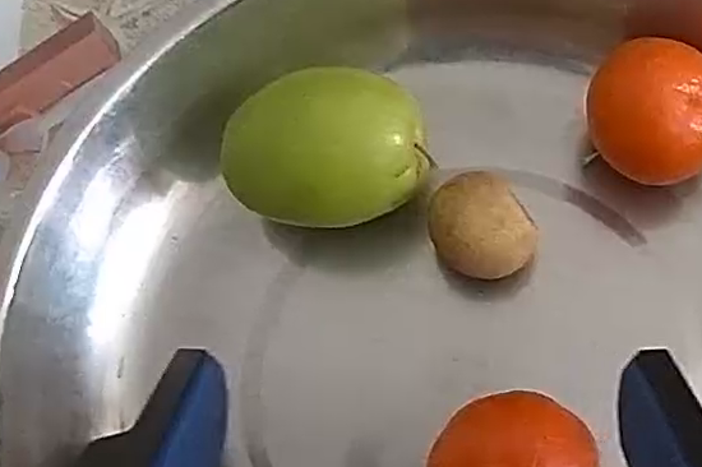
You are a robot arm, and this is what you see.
Query: Ranking the objects by how close they appear to the image's bottom edge, closest first, does the small brown fruit located at [483, 225] rank above the green fruit located at [324, 148]?
A. yes B. no
Result: A
Query: Suppose a straight sweep across the picture passes the green fruit located at [324, 148] and then the small brown fruit located at [483, 225]. Does it end on the left or right side?
A. right B. left
Result: A
Query: Which side edge, left or right, could the small brown fruit located at [483, 225] reach only after the longer sideways trip?
A. left B. right
Result: A
